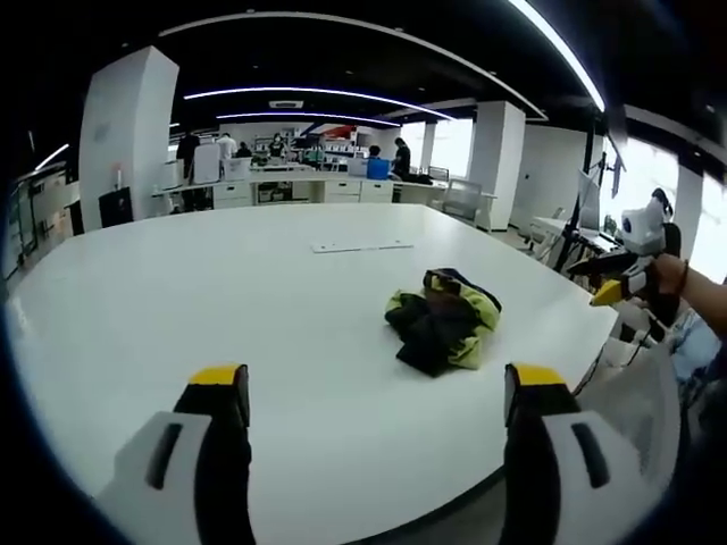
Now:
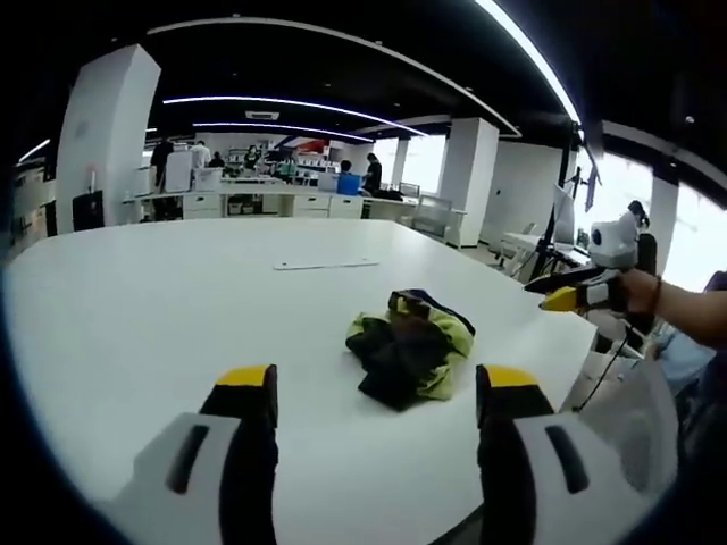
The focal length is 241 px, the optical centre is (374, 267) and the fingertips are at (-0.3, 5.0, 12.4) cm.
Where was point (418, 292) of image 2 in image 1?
[450, 271]
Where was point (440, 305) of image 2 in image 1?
[470, 283]
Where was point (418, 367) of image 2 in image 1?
[450, 338]
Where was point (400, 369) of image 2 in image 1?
[434, 339]
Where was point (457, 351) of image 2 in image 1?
[484, 324]
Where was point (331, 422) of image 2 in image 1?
[371, 387]
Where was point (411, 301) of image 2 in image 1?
[444, 278]
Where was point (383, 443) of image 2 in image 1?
[417, 405]
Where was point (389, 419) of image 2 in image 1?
[423, 385]
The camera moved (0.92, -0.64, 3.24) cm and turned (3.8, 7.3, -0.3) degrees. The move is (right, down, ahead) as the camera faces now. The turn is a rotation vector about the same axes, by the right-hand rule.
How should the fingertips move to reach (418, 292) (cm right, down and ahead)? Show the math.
Match in image 1: (450, 271)
Lens distortion: small
Without the rotation = (450, 271) rotated by (-3.8, -7.3, 0.3) degrees = (417, 287)
Shift in y = 287 - 292 = -5 px, too small to triangulate
Depth ~ 36.4 cm
Right of the camera ~ 6.8 cm
Down from the camera ~ 3.7 cm
Offset = (right, down, depth) - fingertips = (6.8, 3.7, 36.4) - (-0.3, 5.0, 12.4) = (7.1, -1.3, 24.0) cm
Is that point where the fingertips would close? no
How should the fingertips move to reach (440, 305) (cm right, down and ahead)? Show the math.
Match in image 1: (470, 283)
Lens distortion: small
Without the rotation = (470, 283) rotated by (-3.8, -7.3, 0.3) degrees = (436, 299)
Shift in y = 299 - 305 = -6 px, too small to triangulate
Depth ~ 34.0 cm
Right of the camera ~ 9.7 cm
Down from the camera ~ 5.6 cm
Offset = (right, down, depth) - fingertips = (9.7, 5.6, 34.0) - (-0.3, 5.0, 12.4) = (10.0, 0.6, 21.6) cm
Is that point where the fingertips would close? no
